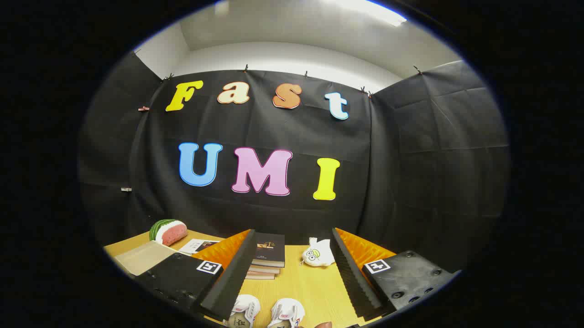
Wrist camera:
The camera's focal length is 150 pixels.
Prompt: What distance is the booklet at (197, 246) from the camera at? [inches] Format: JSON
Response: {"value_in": 19.0}

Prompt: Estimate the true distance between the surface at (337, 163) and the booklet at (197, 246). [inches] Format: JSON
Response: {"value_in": 40.0}

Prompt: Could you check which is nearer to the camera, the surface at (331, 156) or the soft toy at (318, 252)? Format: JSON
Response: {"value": "soft toy at (318, 252)"}

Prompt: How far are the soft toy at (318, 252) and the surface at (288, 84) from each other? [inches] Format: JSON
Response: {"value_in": 48.6}

